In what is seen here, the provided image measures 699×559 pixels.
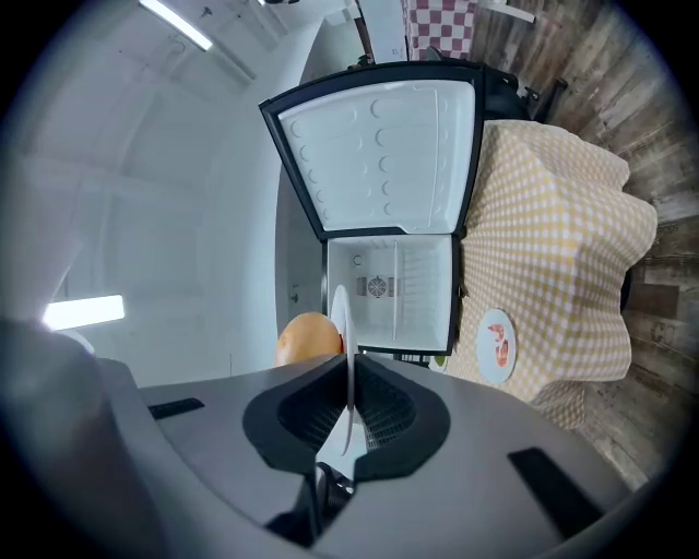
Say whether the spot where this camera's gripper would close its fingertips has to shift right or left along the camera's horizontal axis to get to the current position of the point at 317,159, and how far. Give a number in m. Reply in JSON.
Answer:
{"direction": "left", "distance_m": 0.073}

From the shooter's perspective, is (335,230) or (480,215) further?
(335,230)

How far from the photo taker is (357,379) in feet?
0.323

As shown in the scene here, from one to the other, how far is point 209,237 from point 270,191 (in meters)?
1.244

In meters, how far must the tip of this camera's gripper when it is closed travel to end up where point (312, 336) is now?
0.029

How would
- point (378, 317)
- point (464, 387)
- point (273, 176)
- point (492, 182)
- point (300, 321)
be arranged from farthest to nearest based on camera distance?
point (273, 176) → point (378, 317) → point (492, 182) → point (300, 321) → point (464, 387)

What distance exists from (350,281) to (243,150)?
252.9 centimetres

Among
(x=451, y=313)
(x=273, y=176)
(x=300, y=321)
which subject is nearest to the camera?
(x=300, y=321)

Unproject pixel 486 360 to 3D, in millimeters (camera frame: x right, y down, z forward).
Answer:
(306, 192, 286)

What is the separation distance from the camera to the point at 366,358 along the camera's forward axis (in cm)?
9.9

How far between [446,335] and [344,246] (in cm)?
50.4

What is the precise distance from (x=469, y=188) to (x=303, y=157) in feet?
1.312

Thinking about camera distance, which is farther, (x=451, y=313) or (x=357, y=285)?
(x=357, y=285)

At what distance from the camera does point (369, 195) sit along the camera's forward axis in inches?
15.88

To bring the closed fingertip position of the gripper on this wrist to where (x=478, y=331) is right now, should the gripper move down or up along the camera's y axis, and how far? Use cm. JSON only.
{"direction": "down", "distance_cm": 8.5}

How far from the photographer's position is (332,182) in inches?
15.31

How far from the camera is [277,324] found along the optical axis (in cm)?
164.3

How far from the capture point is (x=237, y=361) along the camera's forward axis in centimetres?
187.7

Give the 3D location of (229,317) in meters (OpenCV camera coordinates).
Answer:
(-1.595, 0.545, 1.861)

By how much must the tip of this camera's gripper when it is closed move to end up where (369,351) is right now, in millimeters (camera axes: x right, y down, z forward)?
(74, 213, 446)

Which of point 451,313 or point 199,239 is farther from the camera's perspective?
point 199,239

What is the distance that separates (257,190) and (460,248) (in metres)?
2.089

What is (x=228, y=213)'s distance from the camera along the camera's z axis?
5.914ft

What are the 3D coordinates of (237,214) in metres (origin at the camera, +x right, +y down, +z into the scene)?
(-1.417, -0.770, 1.760)

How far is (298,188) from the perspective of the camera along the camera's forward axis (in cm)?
40.4

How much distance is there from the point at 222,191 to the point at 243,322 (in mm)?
1835

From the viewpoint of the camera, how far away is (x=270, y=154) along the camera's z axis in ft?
5.270
